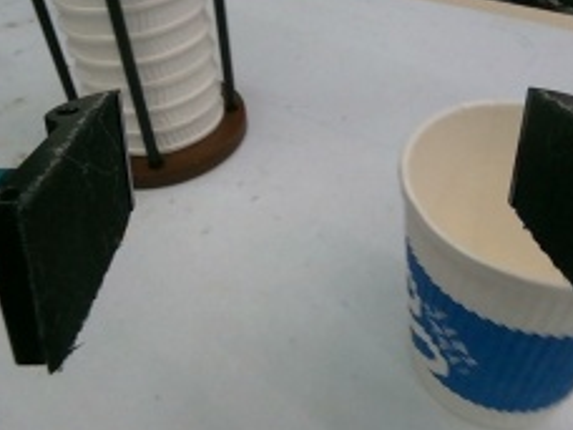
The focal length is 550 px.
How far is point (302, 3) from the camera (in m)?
0.484
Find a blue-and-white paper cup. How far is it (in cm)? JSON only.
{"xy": [511, 338], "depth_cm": 14.5}
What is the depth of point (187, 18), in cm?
27.2
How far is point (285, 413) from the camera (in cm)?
19.5
